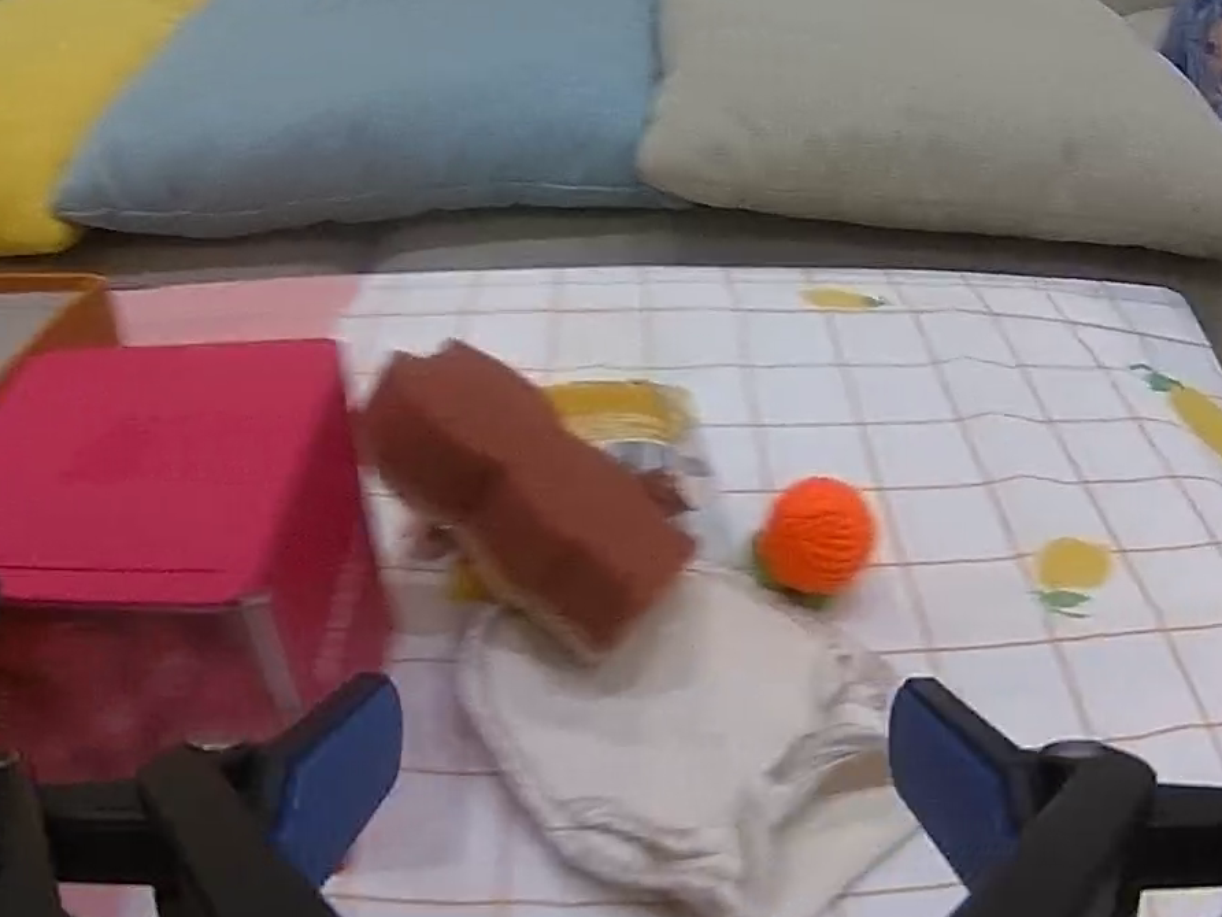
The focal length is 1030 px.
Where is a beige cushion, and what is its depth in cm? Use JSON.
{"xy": [858, 85], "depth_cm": 61.3}
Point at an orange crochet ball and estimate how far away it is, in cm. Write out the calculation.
Pixel: (819, 531)
Opposite edges: (792, 591), (844, 483)
Size in pixels = √((844 - 792)² + (591 - 483)²) = 120 px
Actual size ≈ 4.3 cm
Depth = focal length · actual size / size in pixels = 1030 · 4.3 / 120 = 36.9 cm
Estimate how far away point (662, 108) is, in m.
0.625
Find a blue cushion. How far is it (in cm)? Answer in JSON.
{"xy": [432, 78], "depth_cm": 63.5}
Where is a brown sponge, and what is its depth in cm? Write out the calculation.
Pixel: (562, 531)
Opposite edges: (382, 373), (651, 606)
Size in pixels = √((651 - 382)² + (606 - 373)²) = 356 px
Actual size ≈ 11.4 cm
Depth = focal length · actual size / size in pixels = 1030 · 11.4 / 356 = 33.0 cm
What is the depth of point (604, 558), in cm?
32.0
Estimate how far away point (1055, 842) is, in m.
0.074
